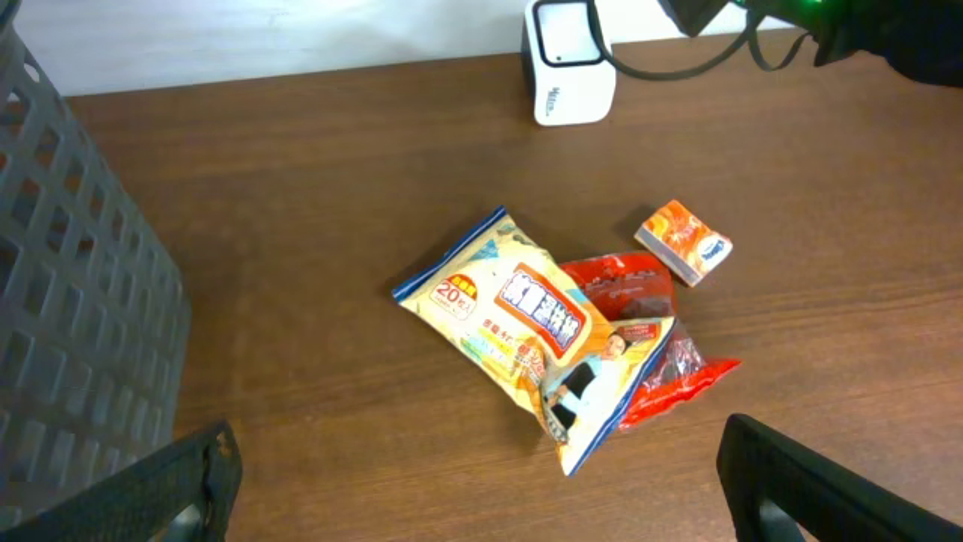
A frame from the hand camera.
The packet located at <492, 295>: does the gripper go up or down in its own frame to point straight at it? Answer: down
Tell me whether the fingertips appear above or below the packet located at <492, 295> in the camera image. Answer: below
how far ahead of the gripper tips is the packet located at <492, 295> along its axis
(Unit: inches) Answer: 11.3
